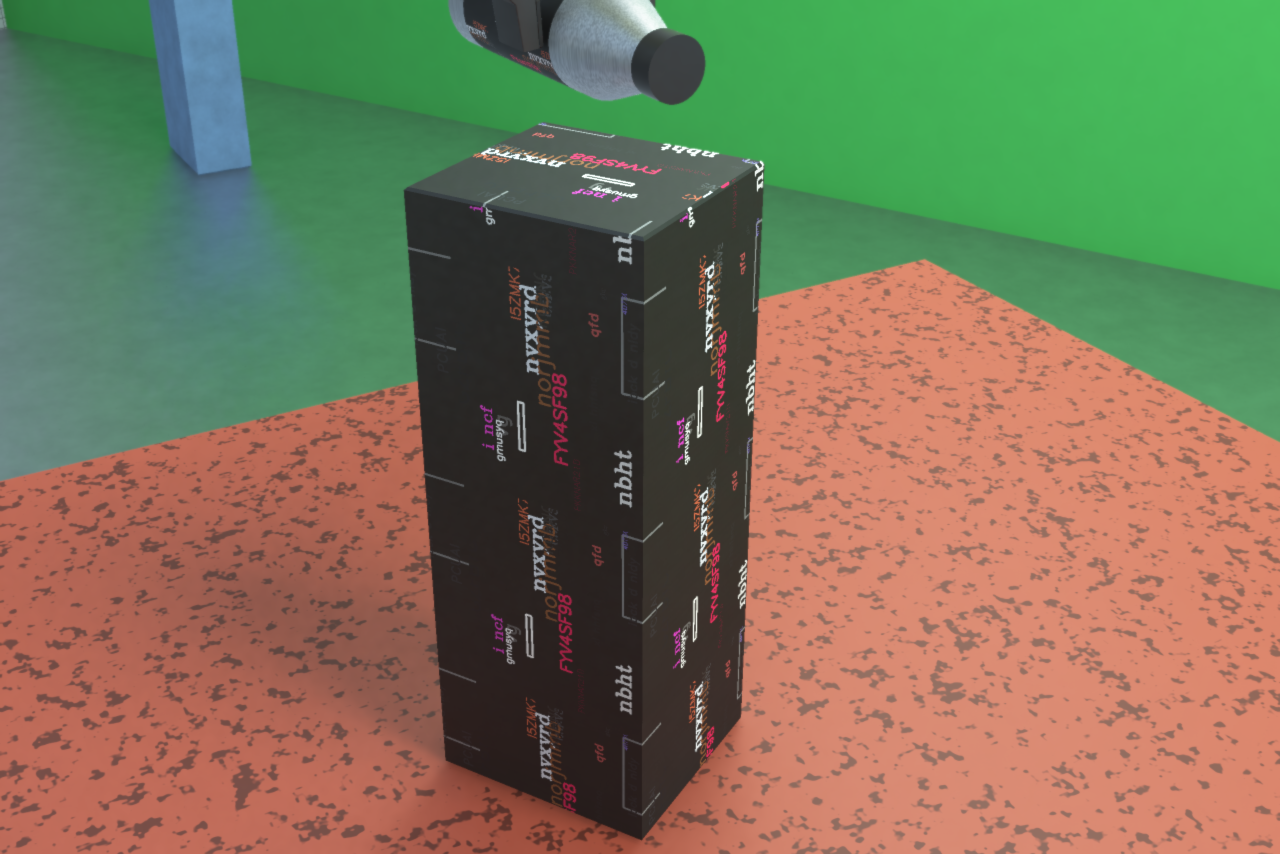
**Question:** What's the distance to the bottle near 597,47 from the camera position? [feet] Round it. Just the number.
**Answer:** 2

**Question:** Work out how far pixel 1189,83 is from the camera's viewpoint. [feet] Round it. Just the number.
**Answer:** 9

**Question:** I need the actual distance from the bottle near 597,47 to the box near 588,458, not the on-screen one. [feet] Round it. Just the number.
**Answer:** 1

**Question:** Tell which is farther away: the box near 588,458 or pixel 1164,239.
**Answer:** pixel 1164,239

